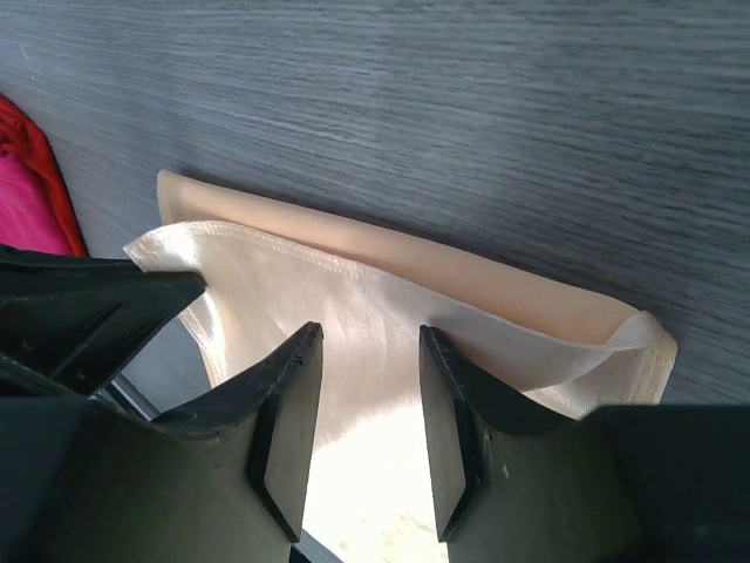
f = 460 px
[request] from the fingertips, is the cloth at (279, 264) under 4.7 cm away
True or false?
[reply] False
